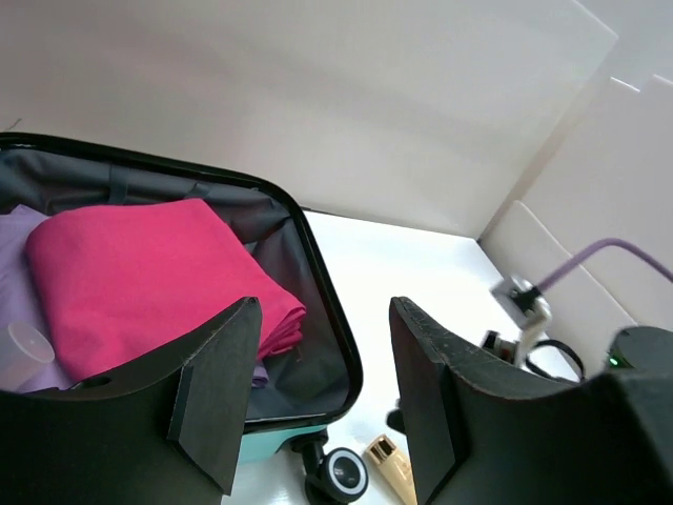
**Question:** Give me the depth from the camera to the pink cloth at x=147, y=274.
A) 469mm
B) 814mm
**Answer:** A

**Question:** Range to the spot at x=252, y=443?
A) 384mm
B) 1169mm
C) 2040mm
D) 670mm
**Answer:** A

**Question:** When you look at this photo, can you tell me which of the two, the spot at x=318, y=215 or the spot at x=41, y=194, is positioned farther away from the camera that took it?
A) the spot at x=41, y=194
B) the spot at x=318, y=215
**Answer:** B

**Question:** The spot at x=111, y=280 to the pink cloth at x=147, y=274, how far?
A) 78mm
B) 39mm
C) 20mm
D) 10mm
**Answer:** B

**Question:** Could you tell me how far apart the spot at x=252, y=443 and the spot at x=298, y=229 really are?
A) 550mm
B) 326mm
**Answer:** B

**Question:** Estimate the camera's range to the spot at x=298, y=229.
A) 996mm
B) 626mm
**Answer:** B

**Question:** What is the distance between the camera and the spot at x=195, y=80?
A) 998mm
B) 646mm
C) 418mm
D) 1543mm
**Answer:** B

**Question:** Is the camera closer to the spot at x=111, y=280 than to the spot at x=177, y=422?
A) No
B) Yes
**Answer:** A

